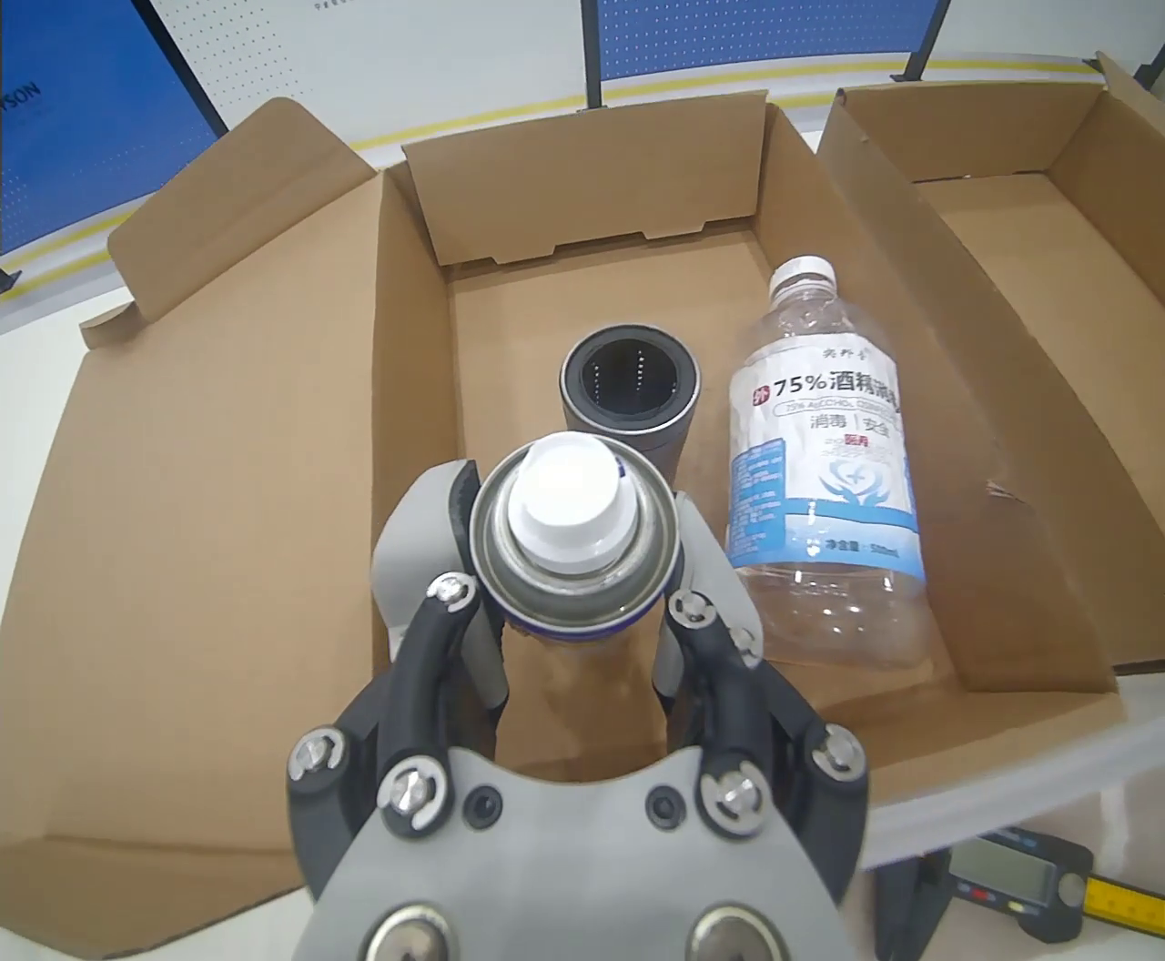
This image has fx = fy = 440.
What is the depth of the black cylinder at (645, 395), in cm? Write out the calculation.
Actual span ≈ 5.1 cm
Opposite edges: (569, 354), (690, 419)
Apparent span = sqrt((690 - 569)^2 + (419 - 354)^2) = 137 px
Depth = focal length * actual span / apparent span = 440 * 5.1 / 137 = 16.4 cm
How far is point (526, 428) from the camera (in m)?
0.23
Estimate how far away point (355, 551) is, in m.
0.15
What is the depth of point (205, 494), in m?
0.19
